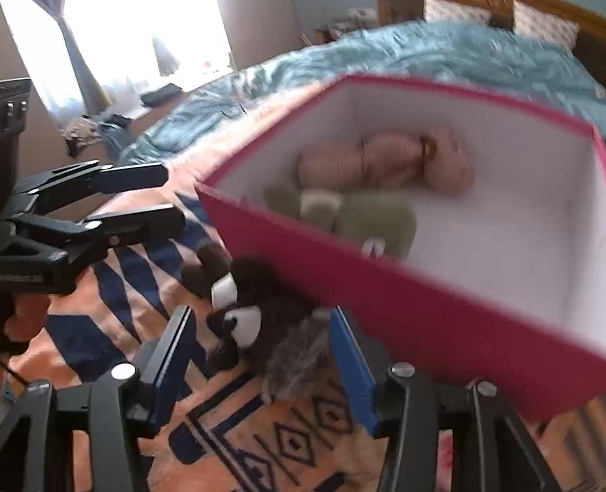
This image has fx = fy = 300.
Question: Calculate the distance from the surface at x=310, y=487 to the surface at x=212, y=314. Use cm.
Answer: 15.9 centimetres

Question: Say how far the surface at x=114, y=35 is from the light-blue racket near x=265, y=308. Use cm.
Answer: Not in this picture

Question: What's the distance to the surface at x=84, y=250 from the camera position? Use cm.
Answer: 11.0 centimetres

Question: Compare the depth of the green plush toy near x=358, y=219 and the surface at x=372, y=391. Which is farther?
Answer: The green plush toy near x=358, y=219

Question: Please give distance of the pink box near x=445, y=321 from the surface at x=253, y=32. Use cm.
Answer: 264.8 centimetres

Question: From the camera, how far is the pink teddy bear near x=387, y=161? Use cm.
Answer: 27.5 centimetres

